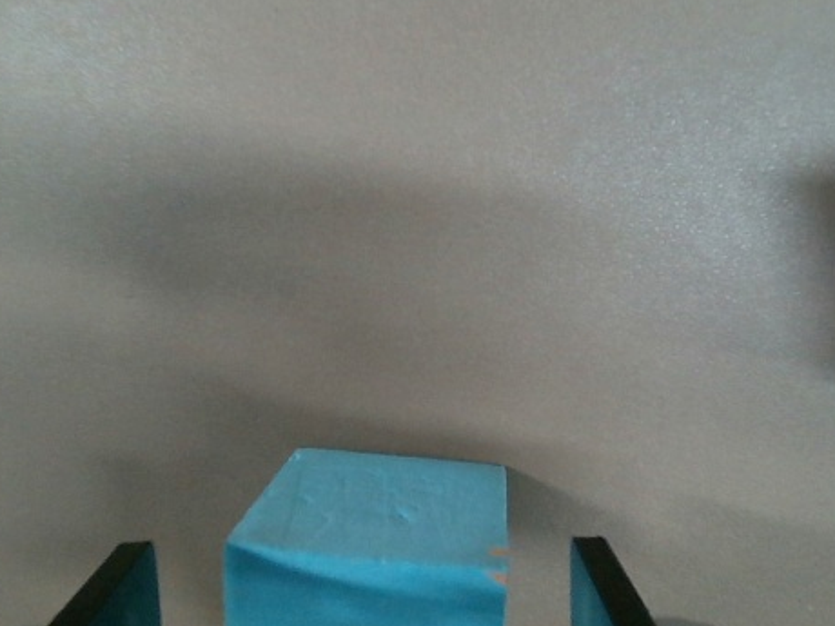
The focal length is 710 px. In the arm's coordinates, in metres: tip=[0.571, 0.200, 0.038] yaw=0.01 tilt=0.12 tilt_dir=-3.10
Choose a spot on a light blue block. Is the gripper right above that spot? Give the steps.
Light blue block: pixel (365, 585)
Spot straight below the gripper: (366, 548)
Gap right in the image ≈ 0.004 m
Gap up in the image ≈ 0.002 m
Image right, in the arm's axes = (cos(yaw), sin(yaw)) = (cos(0.01), sin(0.01)) = (1.000, 0.010)
Image up, in the arm's axes = (-sin(yaw), cos(yaw)) = (-0.010, 1.000)
Move = gap right × image right + gap up × image up = 0.004 × (1.000, 0.010) + 0.002 × (-0.010, 1.000) = (0.004, 0.002) m
Target = tip + move = (0.571, 0.200) + (0.004, 0.002) = (0.575, 0.202) m
Distance to move = √(0.004² + 0.002²) = 0.004 m
Lined up (within 0.02 m)? 0.004 < 0.02, so yes
